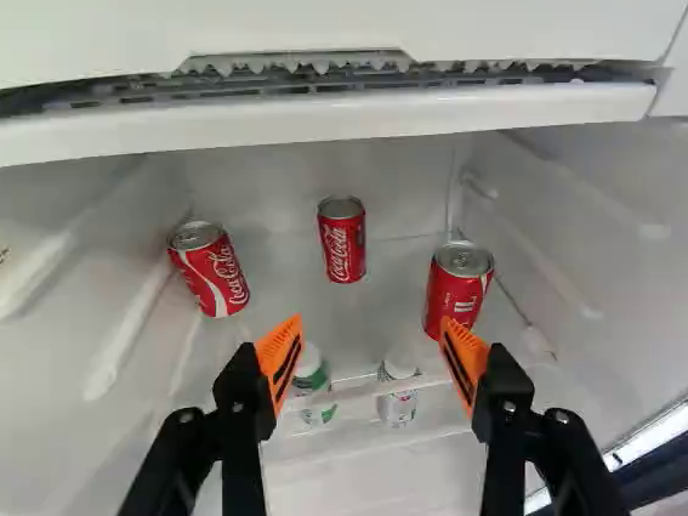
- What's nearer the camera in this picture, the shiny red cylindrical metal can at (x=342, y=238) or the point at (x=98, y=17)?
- the point at (x=98, y=17)
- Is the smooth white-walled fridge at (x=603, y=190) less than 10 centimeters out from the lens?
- nope
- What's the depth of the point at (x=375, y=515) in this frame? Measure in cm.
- 47.2 centimeters
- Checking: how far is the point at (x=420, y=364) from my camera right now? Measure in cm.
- 33.8 centimeters
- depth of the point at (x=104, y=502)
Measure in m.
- 0.204 meters
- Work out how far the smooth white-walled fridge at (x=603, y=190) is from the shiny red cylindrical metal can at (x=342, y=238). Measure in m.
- 0.248 meters
